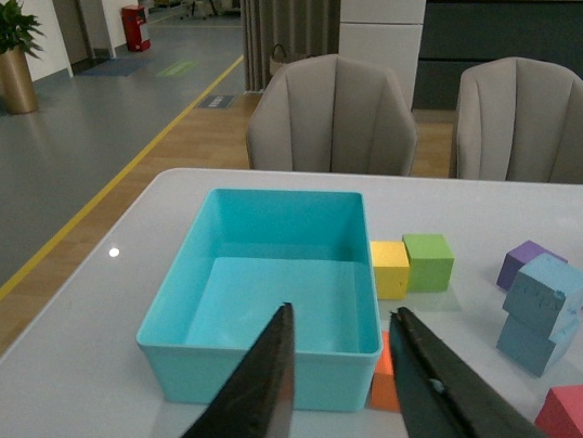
Question: Which is at a greater distance from the camera, the spot at <448, 336> or the spot at <251, 412>?
A) the spot at <251, 412>
B) the spot at <448, 336>
Answer: B

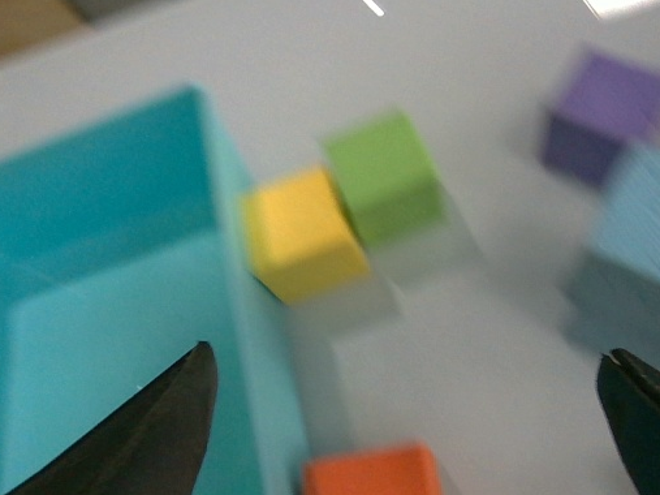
Question: Which is at a greater distance from the camera, the spot at <76, 339> or the spot at <160, 382>?
A) the spot at <160, 382>
B) the spot at <76, 339>
Answer: B

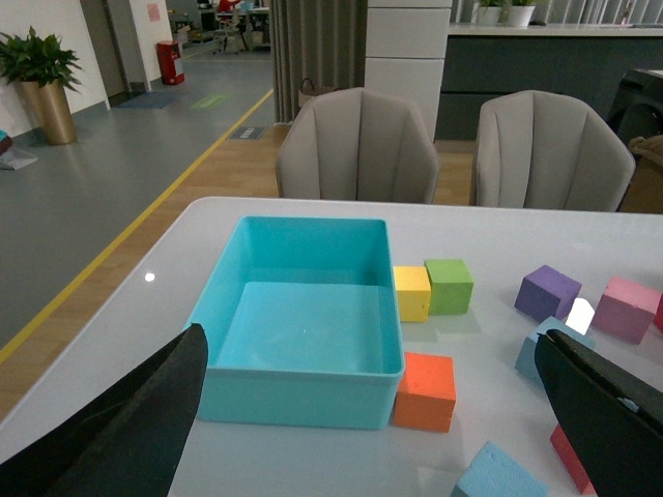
Question: Which is at a greater distance from the camera, the spot at <117, 327> or the spot at <198, 304>?
A) the spot at <198, 304>
B) the spot at <117, 327>
Answer: B

